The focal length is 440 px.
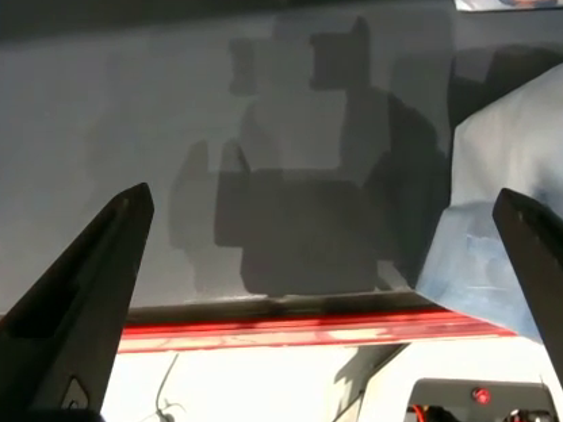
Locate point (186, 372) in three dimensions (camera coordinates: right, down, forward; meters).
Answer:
(-0.240, 0.409, 1.113)

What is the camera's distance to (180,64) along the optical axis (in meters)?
0.208

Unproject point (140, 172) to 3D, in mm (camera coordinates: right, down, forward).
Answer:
(-65, -18, 206)

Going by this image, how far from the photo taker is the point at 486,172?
5.90 inches

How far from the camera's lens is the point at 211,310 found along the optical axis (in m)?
0.200

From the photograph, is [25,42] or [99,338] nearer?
[99,338]

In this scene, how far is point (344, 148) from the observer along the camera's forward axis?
200mm

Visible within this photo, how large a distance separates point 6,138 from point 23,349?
0.172 meters

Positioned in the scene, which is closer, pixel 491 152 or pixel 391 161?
pixel 491 152

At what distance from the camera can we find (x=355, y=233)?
0.197 m

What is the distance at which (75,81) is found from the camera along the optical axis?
0.696 feet

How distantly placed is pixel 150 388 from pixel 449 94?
112.6cm

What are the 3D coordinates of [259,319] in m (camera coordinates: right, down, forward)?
(-0.010, 0.050, 0.201)

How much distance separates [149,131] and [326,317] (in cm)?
11.8

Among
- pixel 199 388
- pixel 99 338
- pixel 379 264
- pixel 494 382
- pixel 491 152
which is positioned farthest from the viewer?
pixel 199 388

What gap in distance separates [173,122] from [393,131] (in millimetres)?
100

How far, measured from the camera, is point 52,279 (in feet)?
0.304

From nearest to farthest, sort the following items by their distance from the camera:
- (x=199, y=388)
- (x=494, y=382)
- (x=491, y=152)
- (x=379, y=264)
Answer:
(x=491, y=152) → (x=379, y=264) → (x=494, y=382) → (x=199, y=388)

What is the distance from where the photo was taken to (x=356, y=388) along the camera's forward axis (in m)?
1.083

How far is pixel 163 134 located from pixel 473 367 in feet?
2.741

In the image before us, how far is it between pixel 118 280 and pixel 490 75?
17.8cm

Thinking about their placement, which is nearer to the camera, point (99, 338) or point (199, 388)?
point (99, 338)

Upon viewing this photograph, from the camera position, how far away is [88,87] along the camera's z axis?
8.32 inches
